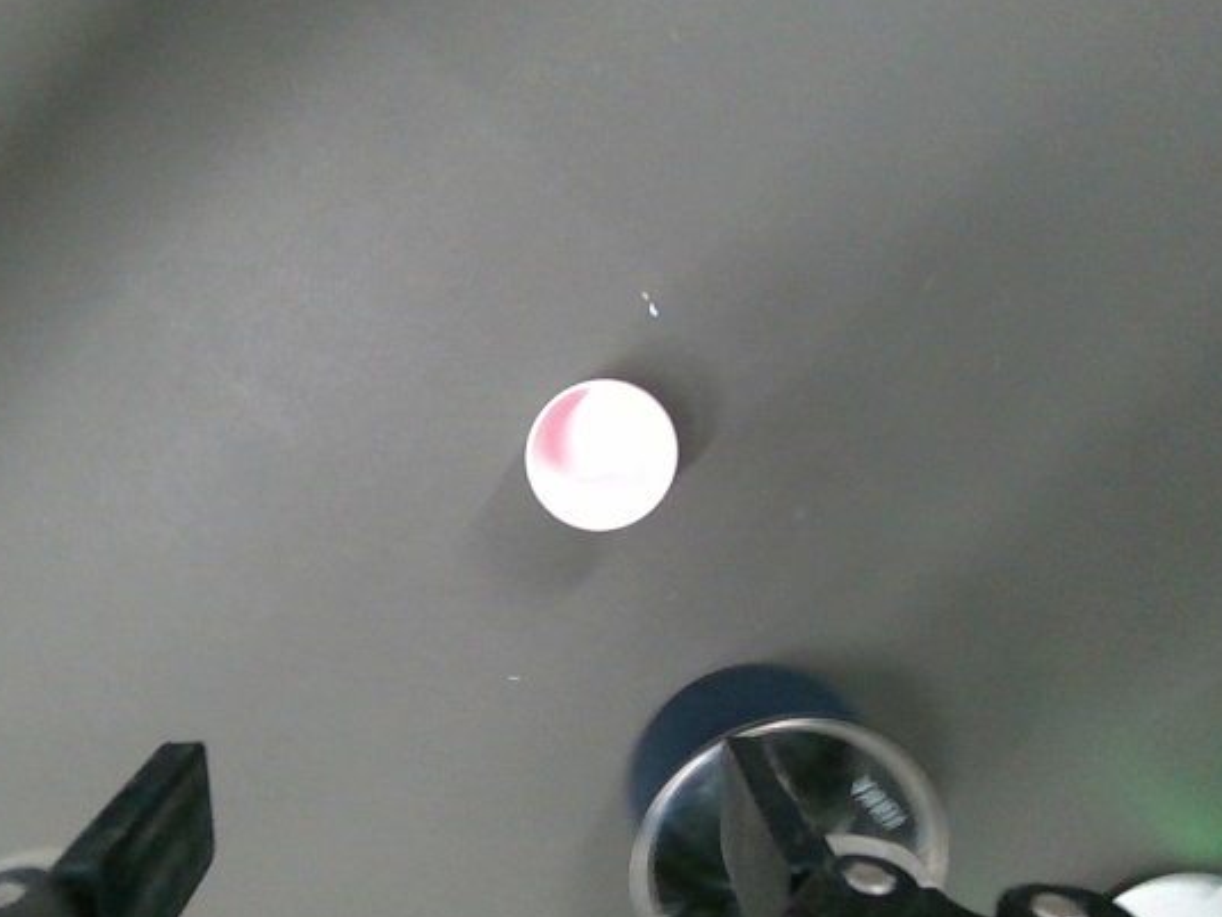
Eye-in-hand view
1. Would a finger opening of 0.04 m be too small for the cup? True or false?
true
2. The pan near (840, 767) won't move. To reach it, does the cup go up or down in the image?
down
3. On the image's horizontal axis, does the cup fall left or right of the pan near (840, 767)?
left
